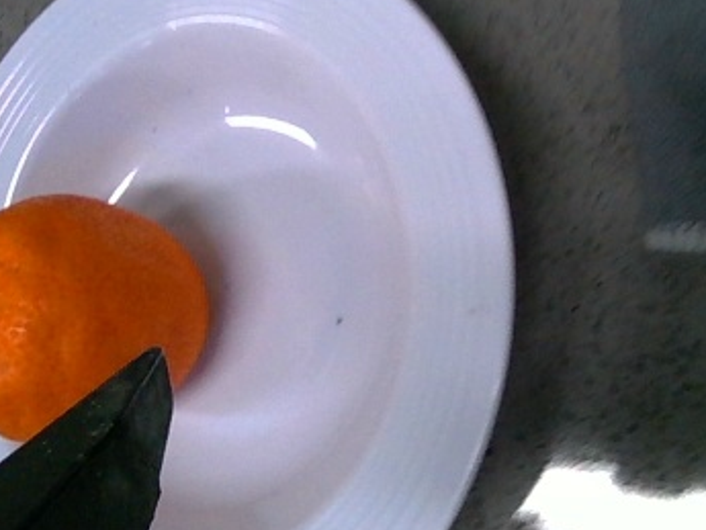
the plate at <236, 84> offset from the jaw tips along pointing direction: 17 cm
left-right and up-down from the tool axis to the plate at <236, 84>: left 7 cm, then down 3 cm
